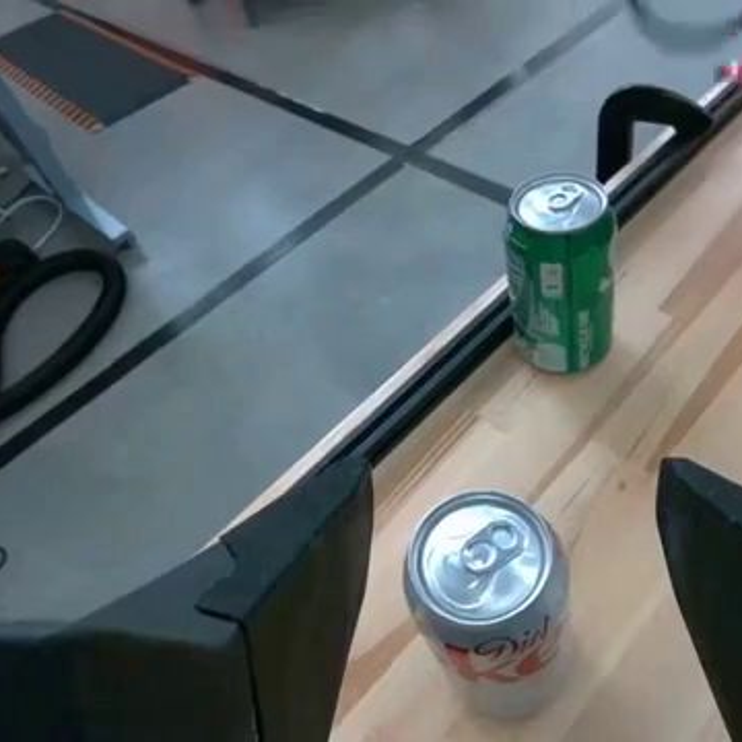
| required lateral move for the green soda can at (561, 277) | Right. |
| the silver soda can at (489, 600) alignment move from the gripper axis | Left 0.00 metres, then down 0.10 metres. |
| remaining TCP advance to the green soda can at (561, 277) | 0.28 metres. |
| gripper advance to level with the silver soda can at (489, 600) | 0.10 metres. |
